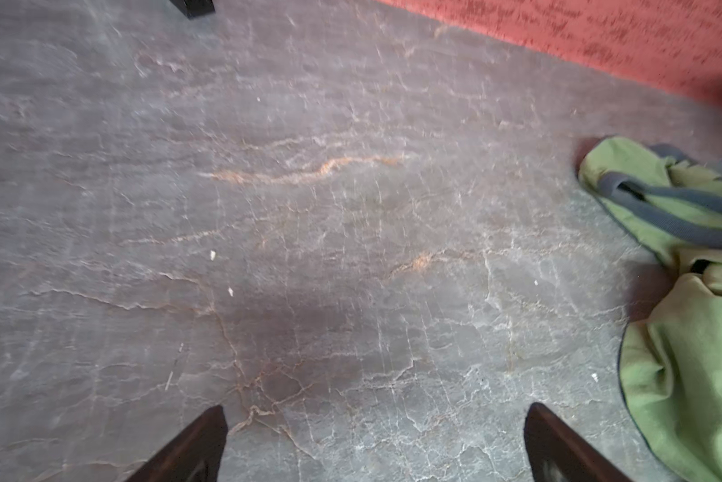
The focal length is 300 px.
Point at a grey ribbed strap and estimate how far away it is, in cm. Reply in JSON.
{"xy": [625, 190], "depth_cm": 32.7}
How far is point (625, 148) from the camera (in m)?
0.344
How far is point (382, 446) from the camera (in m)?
0.188
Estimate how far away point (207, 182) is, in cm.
23.5
